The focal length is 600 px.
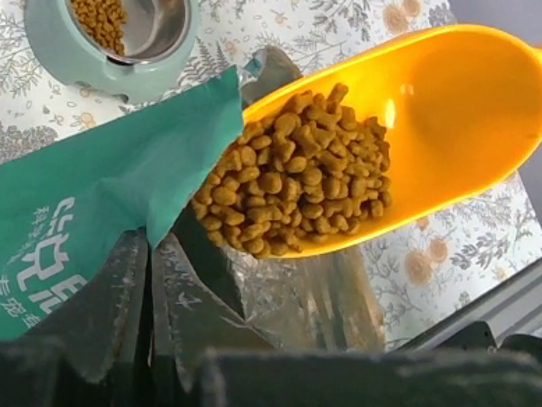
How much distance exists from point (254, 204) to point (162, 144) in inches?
1.54

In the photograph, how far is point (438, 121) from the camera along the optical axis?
22.7cm

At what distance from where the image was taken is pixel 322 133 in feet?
0.648

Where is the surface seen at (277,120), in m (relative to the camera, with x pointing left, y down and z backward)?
(-0.001, -0.026, -0.192)

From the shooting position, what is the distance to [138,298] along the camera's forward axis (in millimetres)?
99

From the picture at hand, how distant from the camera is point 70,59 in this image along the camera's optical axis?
1.585 ft

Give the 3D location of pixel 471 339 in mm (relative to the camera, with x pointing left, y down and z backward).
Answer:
(-218, 151, -732)

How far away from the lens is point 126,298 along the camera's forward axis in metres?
0.095

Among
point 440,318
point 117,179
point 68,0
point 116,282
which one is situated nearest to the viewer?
point 116,282

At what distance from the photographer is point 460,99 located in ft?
0.727

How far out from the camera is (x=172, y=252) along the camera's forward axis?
0.412ft

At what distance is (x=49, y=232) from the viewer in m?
0.162

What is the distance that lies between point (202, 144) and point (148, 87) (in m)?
0.391

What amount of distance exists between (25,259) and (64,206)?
1.9 centimetres

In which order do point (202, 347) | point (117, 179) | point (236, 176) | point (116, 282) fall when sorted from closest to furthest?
point (202, 347)
point (116, 282)
point (117, 179)
point (236, 176)

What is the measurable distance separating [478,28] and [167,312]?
155mm

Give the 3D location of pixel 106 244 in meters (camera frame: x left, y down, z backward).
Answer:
(0.041, 0.010, -0.146)

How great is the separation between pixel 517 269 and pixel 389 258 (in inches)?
8.30

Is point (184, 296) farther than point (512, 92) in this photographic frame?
No

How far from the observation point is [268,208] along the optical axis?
192mm

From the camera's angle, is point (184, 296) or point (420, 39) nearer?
point (184, 296)

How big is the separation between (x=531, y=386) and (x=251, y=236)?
0.158 m

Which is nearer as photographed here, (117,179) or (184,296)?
(184,296)
